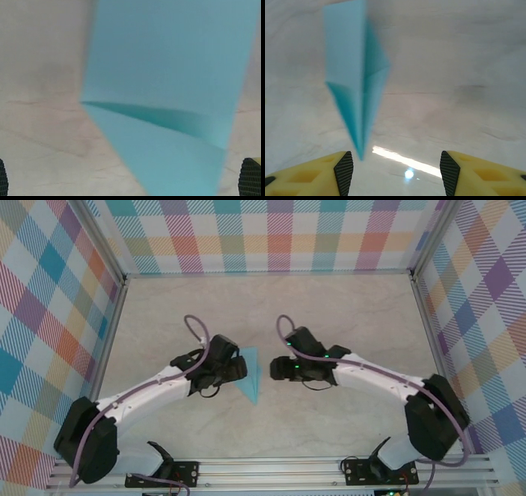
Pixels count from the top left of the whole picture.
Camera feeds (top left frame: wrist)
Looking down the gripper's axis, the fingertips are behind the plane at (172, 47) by 11.2 centimeters.
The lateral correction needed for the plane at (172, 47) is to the right.
